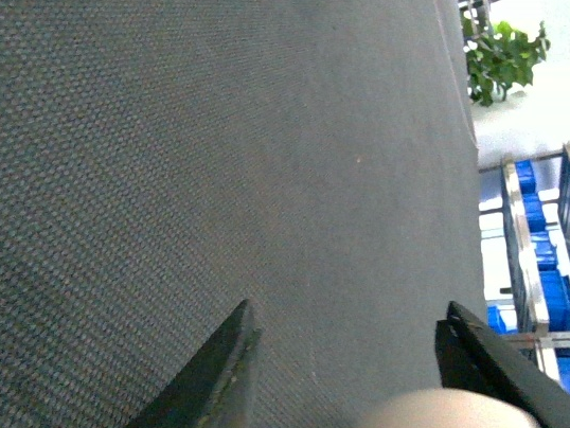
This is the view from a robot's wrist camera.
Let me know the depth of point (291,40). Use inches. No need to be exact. 9 in.
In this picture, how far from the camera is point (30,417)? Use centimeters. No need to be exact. 9 cm.
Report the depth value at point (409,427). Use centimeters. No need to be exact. 6 cm.
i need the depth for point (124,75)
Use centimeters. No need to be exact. 12 cm.
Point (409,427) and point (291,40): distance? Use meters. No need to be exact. 0.21 m.
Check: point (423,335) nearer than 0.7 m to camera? Yes.
